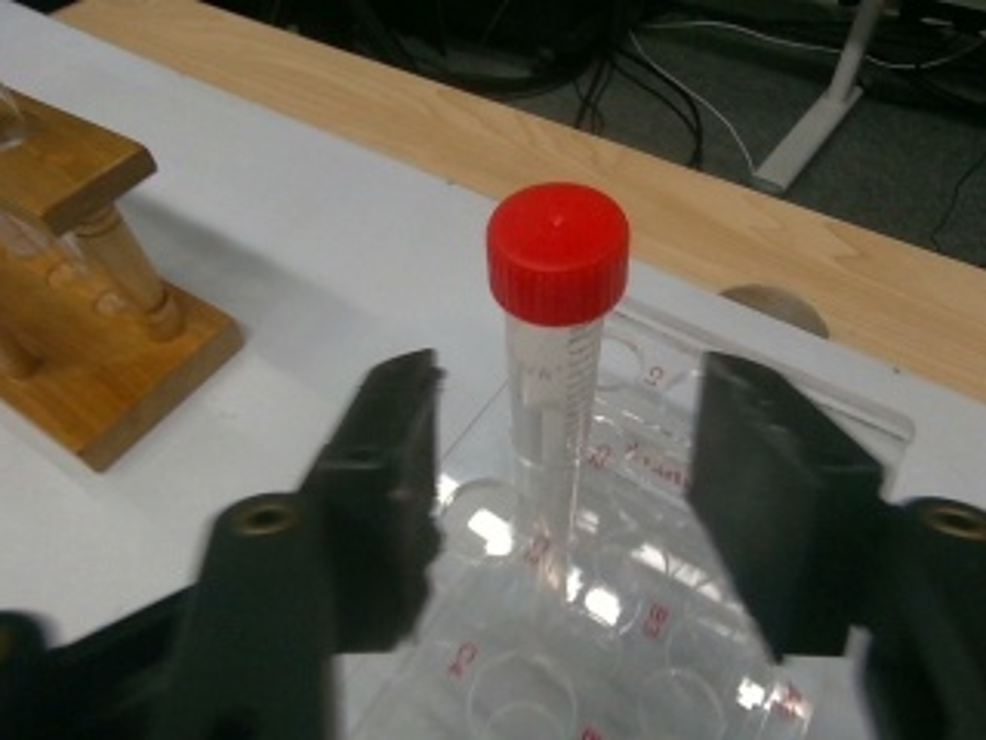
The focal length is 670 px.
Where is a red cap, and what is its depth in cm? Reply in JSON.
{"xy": [559, 226], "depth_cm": 9.4}
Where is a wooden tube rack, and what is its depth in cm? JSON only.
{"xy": [124, 340], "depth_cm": 23.7}
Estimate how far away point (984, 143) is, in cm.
133.8
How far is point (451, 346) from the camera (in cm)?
25.0
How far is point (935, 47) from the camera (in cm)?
151.9
